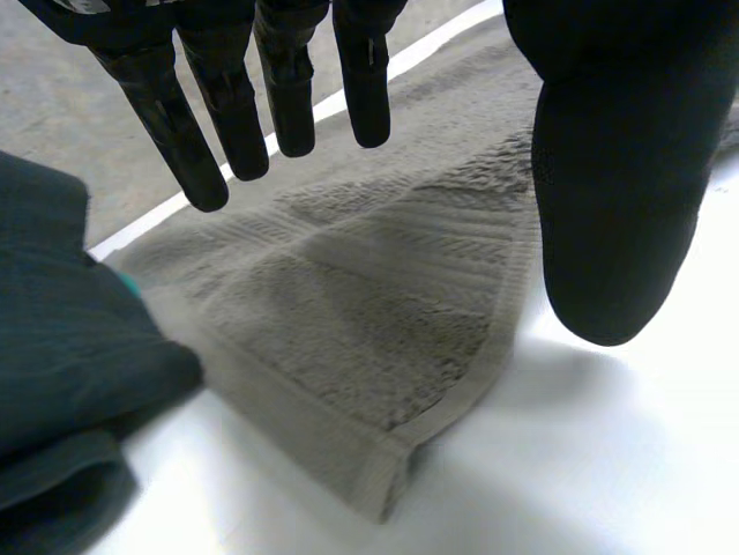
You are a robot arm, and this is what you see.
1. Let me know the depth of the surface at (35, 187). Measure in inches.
Its depth is about 9.1 inches.
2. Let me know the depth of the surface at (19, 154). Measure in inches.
Its depth is about 19.7 inches.
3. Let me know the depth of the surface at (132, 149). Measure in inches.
Its depth is about 22.4 inches.
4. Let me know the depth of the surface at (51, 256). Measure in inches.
Its depth is about 8.6 inches.
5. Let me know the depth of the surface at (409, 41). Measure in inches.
Its depth is about 32.1 inches.
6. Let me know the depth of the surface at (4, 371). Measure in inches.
Its depth is about 5.7 inches.
